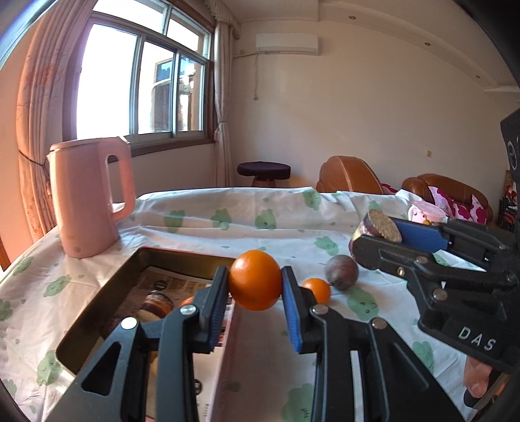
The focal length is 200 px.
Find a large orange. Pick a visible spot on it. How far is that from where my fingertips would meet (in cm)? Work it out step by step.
Where the fingertips would meet: pixel (253, 273), depth ≈ 13.1 cm
Large orange: pixel (255, 274), depth ≈ 10.6 cm
Ahead = object depth − fingertip depth = 10.6 − 13.1 = -2.5 cm
Right of the fingertips ≈ 0.1 cm
Down from the fingertips ≈ -0.6 cm
Total distance = √(ahead² + right² + down²) = √((-2.5)² + 0.1² + (-0.6)²) = 2.6 cm
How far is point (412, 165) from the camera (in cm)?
197.5
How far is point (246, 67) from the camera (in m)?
2.021
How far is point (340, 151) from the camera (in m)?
2.210
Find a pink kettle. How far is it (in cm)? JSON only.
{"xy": [87, 218], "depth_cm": 26.4}
